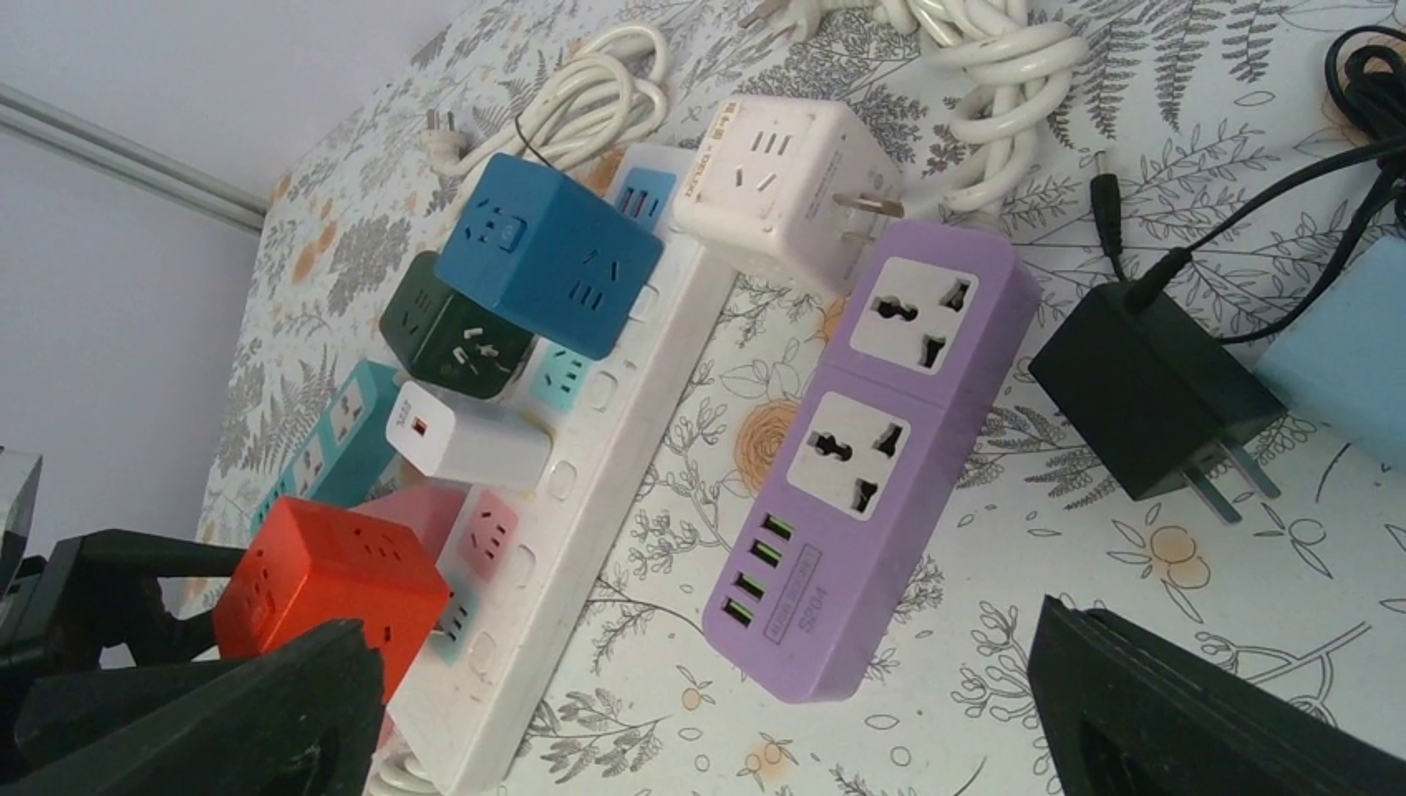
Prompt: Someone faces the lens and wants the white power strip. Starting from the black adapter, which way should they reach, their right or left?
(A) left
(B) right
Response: B

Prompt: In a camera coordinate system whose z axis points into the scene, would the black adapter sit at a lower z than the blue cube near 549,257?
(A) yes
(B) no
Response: A

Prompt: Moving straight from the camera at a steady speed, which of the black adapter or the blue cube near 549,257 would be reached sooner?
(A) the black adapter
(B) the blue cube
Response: A

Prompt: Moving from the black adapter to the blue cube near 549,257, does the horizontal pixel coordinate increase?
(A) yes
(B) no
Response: B

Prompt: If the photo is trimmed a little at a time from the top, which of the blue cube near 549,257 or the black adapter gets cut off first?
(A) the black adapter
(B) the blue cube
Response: B

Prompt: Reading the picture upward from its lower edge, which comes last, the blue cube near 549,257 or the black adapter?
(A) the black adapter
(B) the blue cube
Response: B

